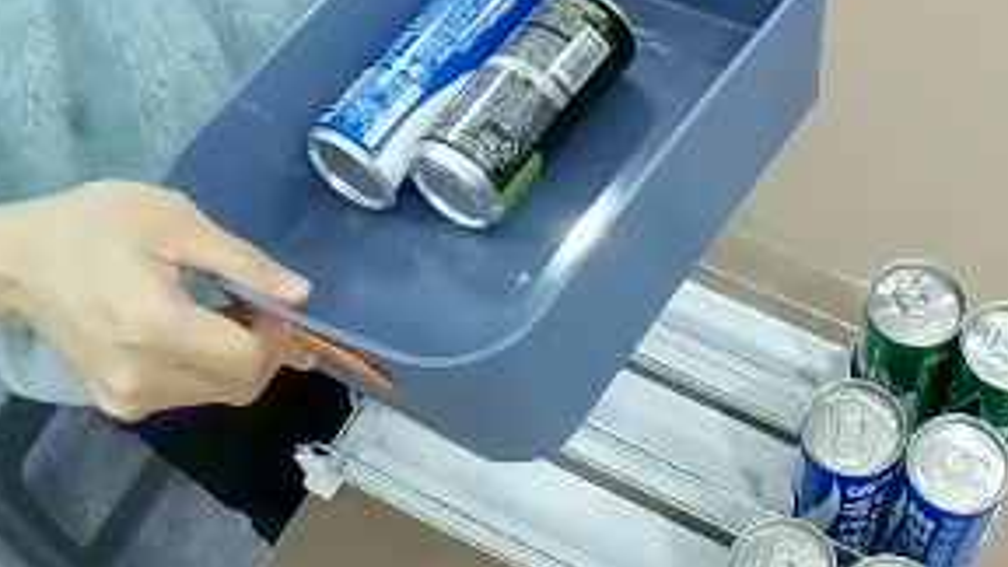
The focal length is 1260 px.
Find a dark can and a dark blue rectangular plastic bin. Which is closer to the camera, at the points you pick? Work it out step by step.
Dark can: at (484, 148), depth ≈ 51.8 cm
Dark blue rectangular plastic bin: at (540, 341), depth ≈ 45.9 cm
Compare the depths: 45.9 < 51.8
Closer: dark blue rectangular plastic bin
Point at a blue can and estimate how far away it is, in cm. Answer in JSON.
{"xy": [369, 131], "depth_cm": 52.8}
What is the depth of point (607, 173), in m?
0.559
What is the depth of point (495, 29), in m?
0.554
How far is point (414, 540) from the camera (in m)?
0.740
